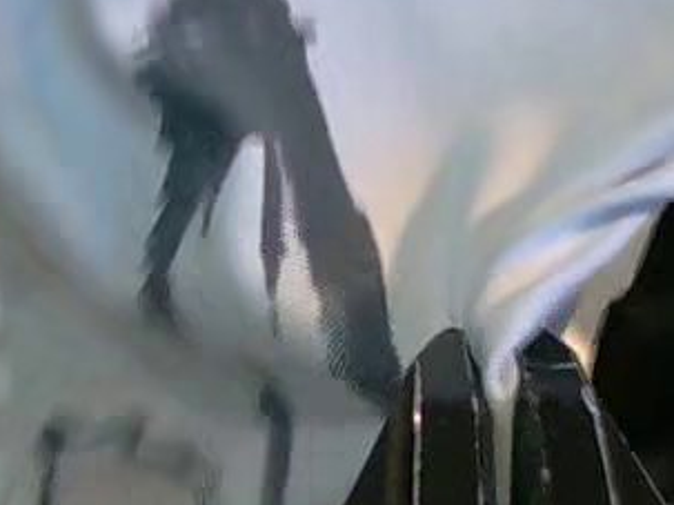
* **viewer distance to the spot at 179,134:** 15 cm.
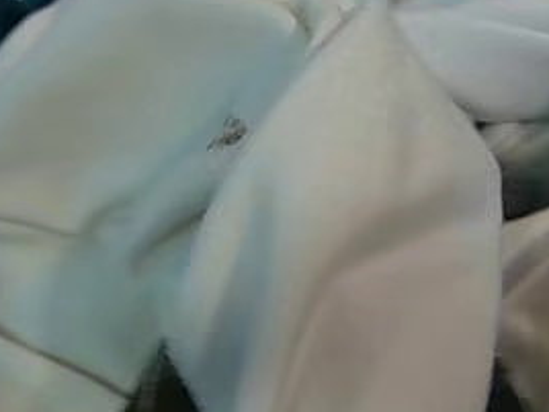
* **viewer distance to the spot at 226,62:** 12 cm.
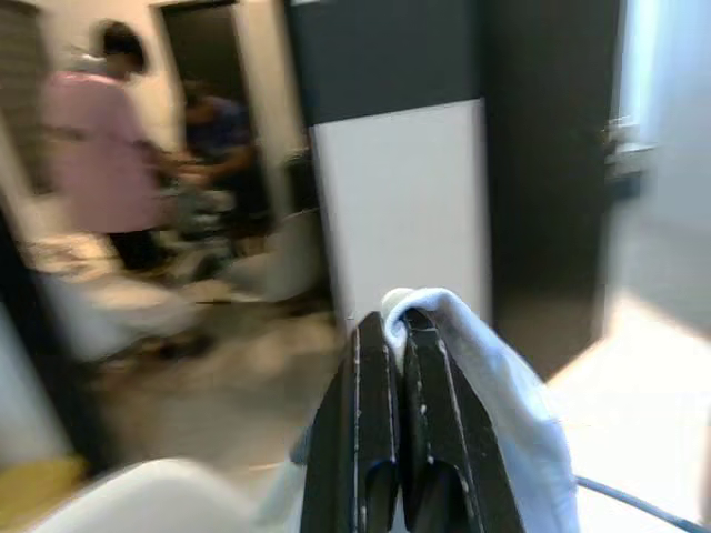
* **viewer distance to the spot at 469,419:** 7 cm.
